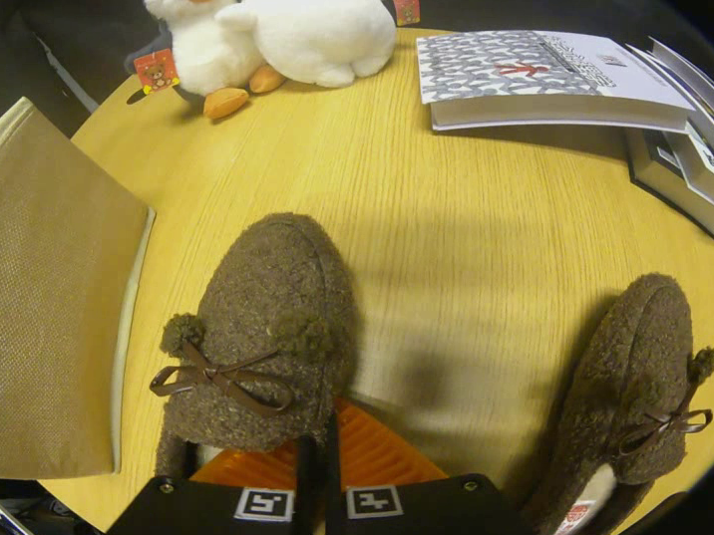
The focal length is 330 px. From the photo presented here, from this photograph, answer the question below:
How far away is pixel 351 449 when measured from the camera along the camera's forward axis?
9.6 centimetres

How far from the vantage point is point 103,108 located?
1.350 feet

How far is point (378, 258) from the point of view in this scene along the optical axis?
0.210m

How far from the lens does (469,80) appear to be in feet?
0.705

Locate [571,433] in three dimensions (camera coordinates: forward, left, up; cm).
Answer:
(11.8, -11.3, -9.4)

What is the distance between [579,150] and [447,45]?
180mm

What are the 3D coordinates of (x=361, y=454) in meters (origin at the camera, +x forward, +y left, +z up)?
(0.092, -0.003, -0.071)

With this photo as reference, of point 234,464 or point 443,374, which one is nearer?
point 234,464

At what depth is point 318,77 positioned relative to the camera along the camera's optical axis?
0.891 feet

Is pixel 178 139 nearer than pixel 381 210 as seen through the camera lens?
No

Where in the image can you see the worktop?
(469, 234)

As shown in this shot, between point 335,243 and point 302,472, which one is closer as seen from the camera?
point 302,472

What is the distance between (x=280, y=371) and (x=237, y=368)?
1.6cm

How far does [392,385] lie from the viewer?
0.177 meters

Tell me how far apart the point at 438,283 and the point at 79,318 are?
237 millimetres

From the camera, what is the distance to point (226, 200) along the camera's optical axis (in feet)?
0.809

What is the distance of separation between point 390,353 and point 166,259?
0.190 m

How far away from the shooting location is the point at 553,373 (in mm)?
166
